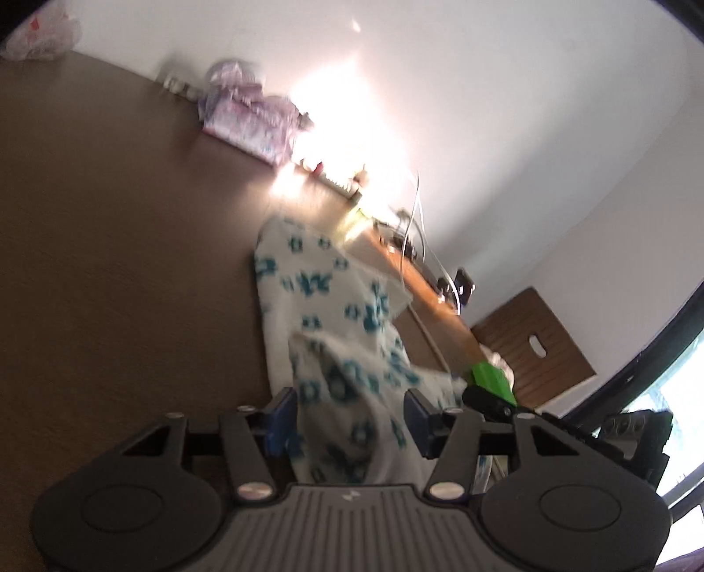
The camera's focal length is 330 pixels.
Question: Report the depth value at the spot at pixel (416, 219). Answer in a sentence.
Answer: In this image, the depth of the spot at pixel (416, 219) is roughly 38.0 in.

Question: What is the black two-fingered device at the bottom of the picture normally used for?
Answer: It is normally used for grasping and holding objects.

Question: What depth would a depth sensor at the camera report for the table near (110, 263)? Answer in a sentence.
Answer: Along the camera's viewing axis, the table near (110, 263) is 6.7 in out.

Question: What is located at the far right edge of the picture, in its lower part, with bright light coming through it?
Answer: It is a window with a dark frame.

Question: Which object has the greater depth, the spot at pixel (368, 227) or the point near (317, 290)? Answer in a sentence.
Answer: Ranking the spot at pixel (368, 227) and the point near (317, 290) by depth, the farther comes out as the spot at pixel (368, 227).

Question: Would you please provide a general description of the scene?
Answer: The view is tilted and shows a brown surface with a crumpled piece of patterned fabric lying in front of a black gripper. Behind it are a plastic-wrapped package, some cables and other small items next to a pale wall. Bright light reflects off the wall, and a window is visible at the right.

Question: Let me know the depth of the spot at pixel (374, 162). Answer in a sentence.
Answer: The range from the camera to the spot at pixel (374, 162) is 31.2 in.

